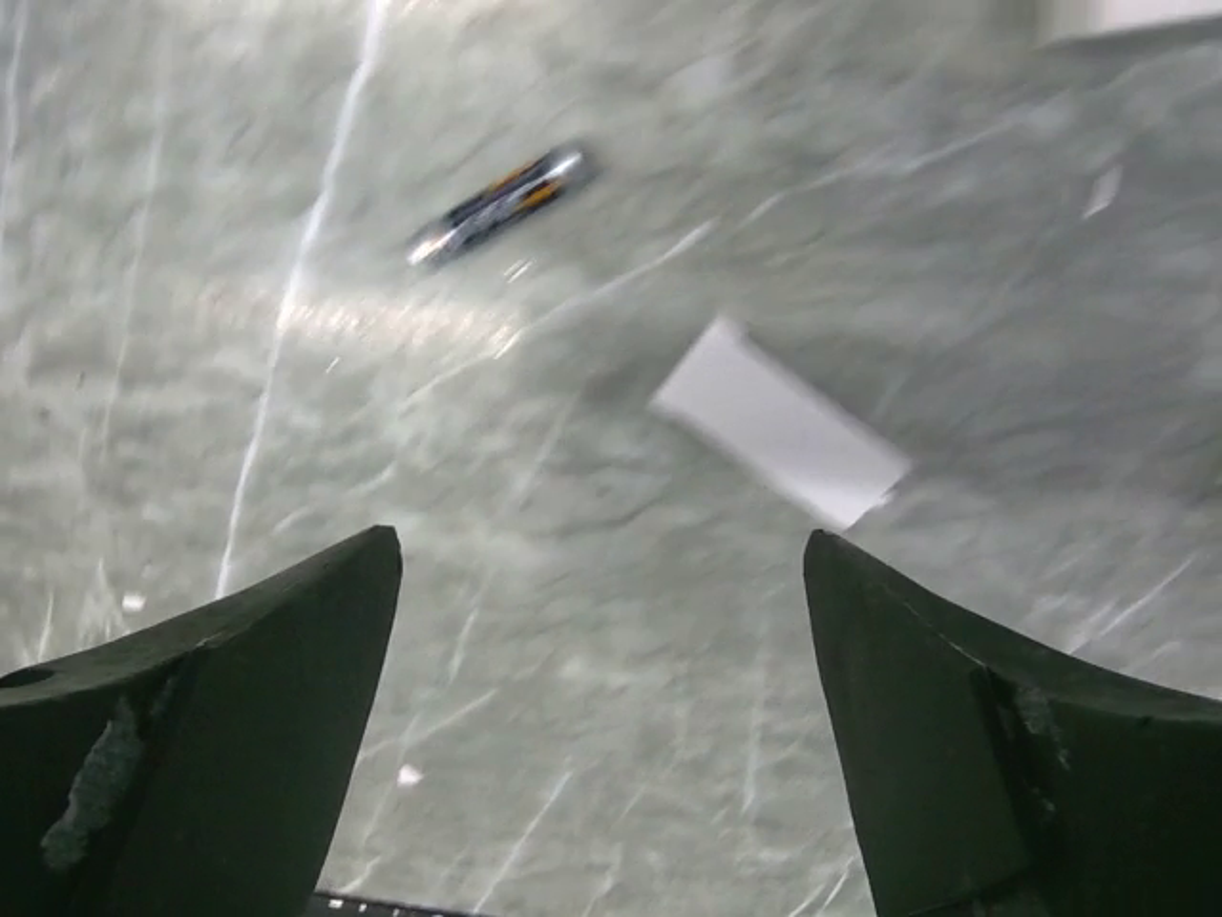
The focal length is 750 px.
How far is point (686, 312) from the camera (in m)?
0.180
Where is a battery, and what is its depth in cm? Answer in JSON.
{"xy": [562, 170], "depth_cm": 16.3}
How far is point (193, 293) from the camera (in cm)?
19.1
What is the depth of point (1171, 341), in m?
0.170
